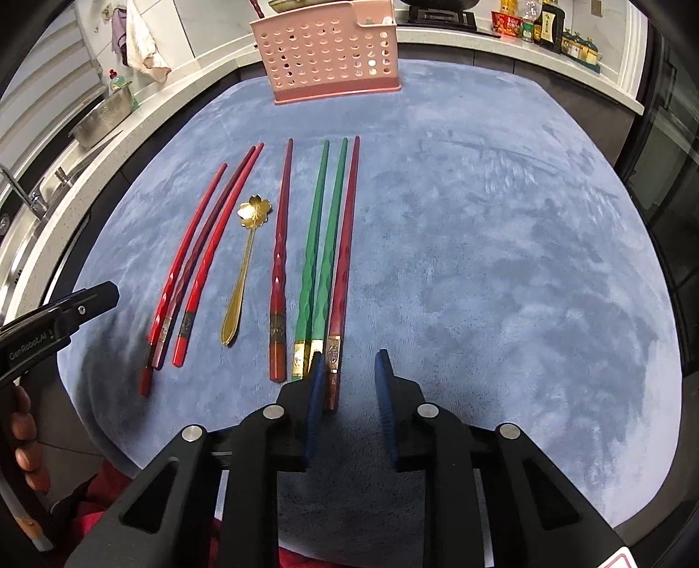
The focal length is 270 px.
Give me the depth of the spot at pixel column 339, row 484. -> approx. 10.9cm
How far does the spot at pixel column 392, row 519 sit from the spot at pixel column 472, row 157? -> approx. 27.0cm
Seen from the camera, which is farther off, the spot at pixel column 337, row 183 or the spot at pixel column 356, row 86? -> the spot at pixel column 356, row 86
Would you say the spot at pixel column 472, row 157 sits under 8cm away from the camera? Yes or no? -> no
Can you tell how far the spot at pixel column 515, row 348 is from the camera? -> approx. 12.7cm
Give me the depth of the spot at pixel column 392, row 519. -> approx. 9.6cm
